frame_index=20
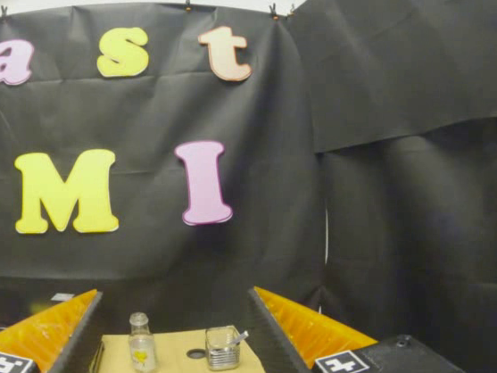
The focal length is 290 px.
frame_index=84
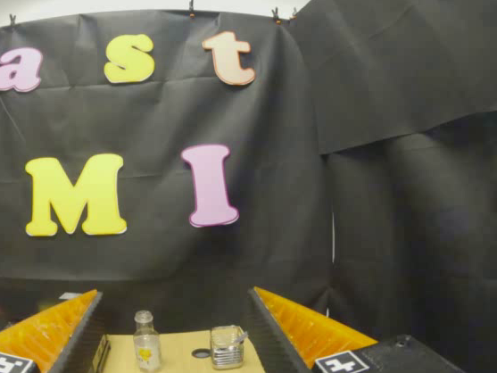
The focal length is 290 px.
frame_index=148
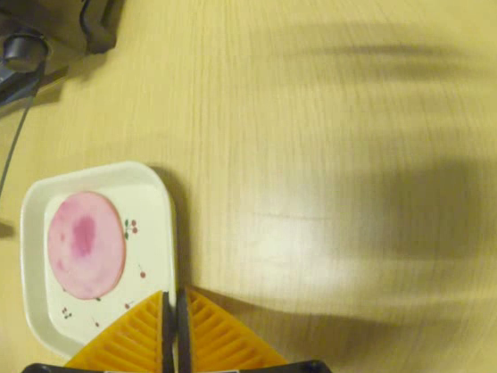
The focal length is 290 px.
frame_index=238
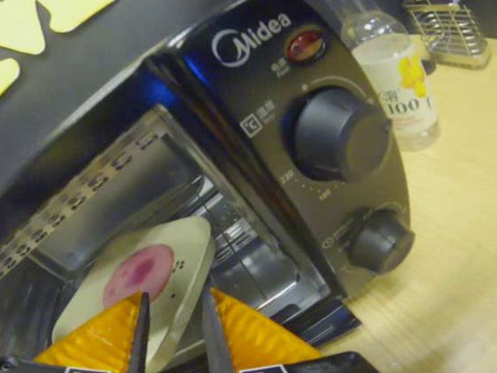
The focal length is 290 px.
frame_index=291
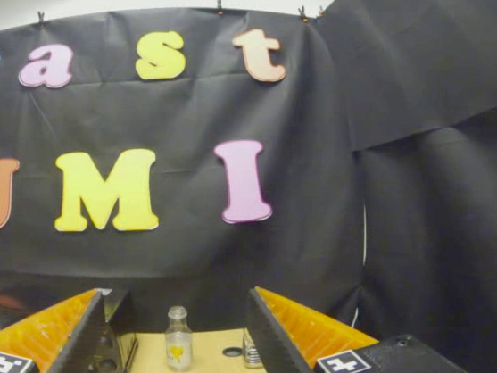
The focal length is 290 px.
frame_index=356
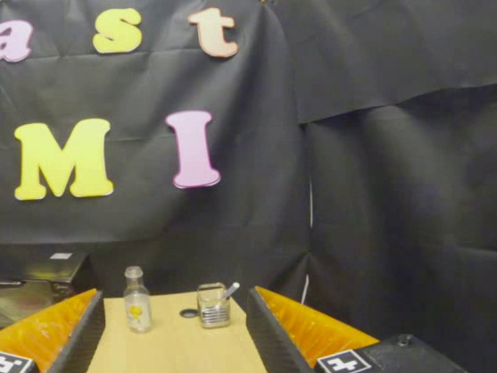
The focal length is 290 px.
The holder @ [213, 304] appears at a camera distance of 66.9 centimeters.
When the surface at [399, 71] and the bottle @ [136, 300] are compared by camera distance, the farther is the surface at [399, 71].
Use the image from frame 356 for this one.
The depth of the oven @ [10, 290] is 42.5 centimeters.
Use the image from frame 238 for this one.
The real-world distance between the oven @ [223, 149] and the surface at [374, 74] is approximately 19.1 centimeters.
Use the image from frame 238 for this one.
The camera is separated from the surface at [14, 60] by 29.9 centimeters.
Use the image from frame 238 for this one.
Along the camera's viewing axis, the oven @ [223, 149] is 8.9 centimeters out.
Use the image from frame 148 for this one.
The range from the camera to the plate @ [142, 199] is 15.4 centimeters.
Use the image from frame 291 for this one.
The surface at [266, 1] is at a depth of 106.5 centimeters.
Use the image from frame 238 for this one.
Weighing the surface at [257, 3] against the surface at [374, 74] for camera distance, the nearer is the surface at [257, 3].
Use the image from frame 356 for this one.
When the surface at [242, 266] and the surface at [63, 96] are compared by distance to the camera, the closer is the surface at [63, 96].
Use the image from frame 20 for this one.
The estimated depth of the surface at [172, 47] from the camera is 96.0 centimeters.
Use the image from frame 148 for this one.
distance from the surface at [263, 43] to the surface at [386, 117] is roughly 8.5 centimeters
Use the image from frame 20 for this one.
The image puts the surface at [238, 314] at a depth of 96.5 centimeters.
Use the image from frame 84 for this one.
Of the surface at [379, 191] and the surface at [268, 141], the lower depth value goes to the surface at [379, 191].
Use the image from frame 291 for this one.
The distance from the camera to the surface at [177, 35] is 89.1 centimeters.
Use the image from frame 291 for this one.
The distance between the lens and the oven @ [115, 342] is 46.0 centimeters.
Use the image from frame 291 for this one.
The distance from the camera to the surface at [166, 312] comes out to 75.1 centimeters.
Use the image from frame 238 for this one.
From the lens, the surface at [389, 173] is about 12.2 centimeters away.
